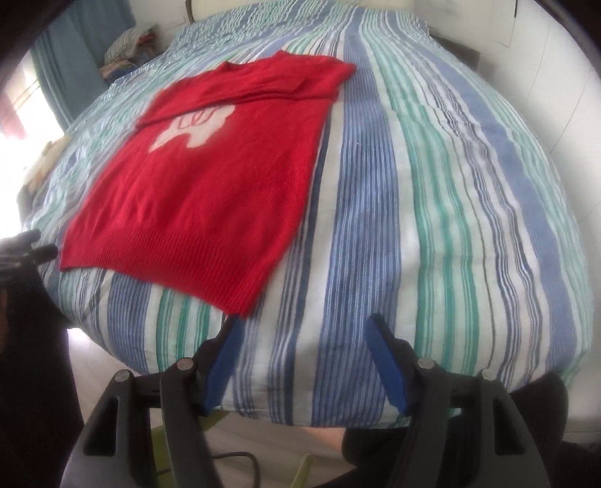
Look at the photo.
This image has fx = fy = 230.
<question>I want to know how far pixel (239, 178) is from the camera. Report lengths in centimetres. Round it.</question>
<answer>19 cm</answer>
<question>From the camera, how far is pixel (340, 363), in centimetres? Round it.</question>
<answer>14 cm</answer>
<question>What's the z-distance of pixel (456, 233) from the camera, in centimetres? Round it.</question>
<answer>16 cm</answer>
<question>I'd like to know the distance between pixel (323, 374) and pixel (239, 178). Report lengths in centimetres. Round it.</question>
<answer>17 cm</answer>
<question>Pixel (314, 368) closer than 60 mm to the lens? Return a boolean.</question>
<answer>False</answer>
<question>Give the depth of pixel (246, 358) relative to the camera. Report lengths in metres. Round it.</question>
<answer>0.15 m</answer>
